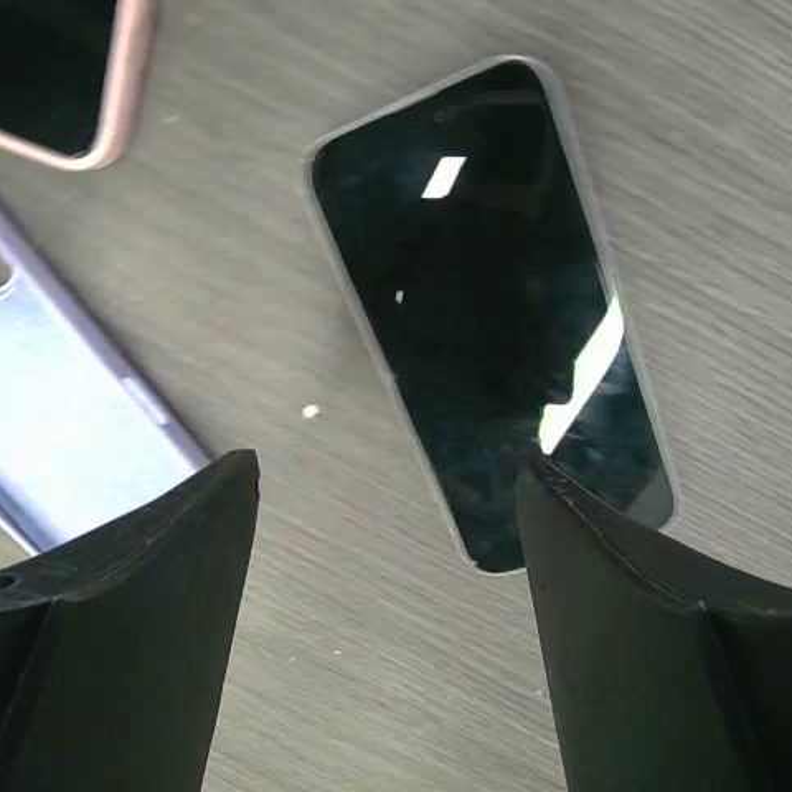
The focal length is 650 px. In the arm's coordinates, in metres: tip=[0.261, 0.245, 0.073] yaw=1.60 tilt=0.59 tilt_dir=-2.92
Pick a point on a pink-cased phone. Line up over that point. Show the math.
Pink-cased phone: at (132, 28)
Spot straight below the gripper: (409, 407)
Offset right in the picture ≈ -0.073 m
Offset up in the picture ≈ 0.104 m
Picture right, in the arm's axes = (cos(yaw), sin(yaw)) = (cos(1.60), sin(1.60)) = (-0.029, 1.000)
Picture up, in the arm's axes = (-sin(yaw), cos(yaw)) = (-1.000, -0.029)
Move = offset right * picture right + offset up * picture up = -0.073 * (-0.029, 1.000) + 0.104 * (-1.000, -0.029) = (-0.102, -0.076) m
New position = tip + move = (0.261, 0.245) + (-0.102, -0.076) = (0.159, 0.169) m
Length of the move = sqrt((-0.102)^2 + (-0.076)^2) = 0.127 m
Already lined up (within 0.02 m)? 0.127 >= 0.02, so no
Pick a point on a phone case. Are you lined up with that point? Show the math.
Phone case: at (0, 378)
Spot straight below the gripper: (409, 407)
Offset right in the picture ≈ -0.140 m
Offset up in the picture ≈ 0.002 m
Picture right, in the arm's axes = (cos(yaw), sin(yaw)) = (cos(1.60), sin(1.60)) = (-0.029, 1.000)
Picture up, in the arm's axes = (-sin(yaw), cos(yaw)) = (-1.000, -0.029)
Move = offset right * picture right + offset up * picture up = -0.140 * (-0.029, 1.000) + 0.002 * (-1.000, -0.029) = (0.002, -0.140) m
New position = tip + move = (0.261, 0.245) + (0.002, -0.140) = (0.263, 0.105) m
Length of the move = sqrt(0.002^2 + (-0.140)^2) = 0.140 m
Lined up (within 0.02 m)? 0.140 >= 0.02, so no
